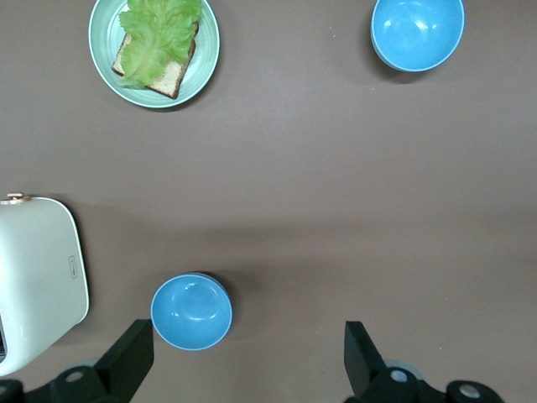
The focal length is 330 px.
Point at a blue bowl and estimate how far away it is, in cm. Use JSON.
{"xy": [190, 306], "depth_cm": 59.0}
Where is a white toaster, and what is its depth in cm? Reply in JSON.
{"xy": [44, 285], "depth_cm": 46.4}
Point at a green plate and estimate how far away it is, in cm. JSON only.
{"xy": [105, 33], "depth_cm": 50.0}
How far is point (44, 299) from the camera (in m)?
0.462
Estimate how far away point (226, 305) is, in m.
0.571
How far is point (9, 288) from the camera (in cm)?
40.8
